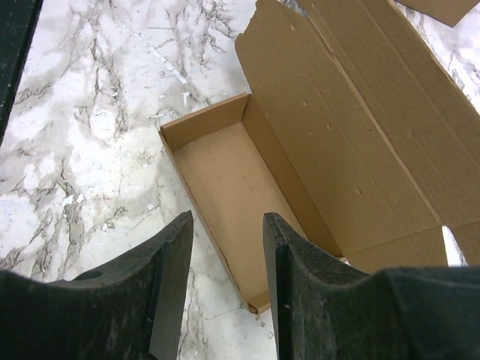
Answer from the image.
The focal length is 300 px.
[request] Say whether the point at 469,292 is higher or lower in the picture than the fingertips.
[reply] lower
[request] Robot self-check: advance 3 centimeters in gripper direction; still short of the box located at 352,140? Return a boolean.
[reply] true
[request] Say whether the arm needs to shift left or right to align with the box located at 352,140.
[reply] right
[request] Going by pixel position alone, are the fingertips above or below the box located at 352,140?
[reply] below
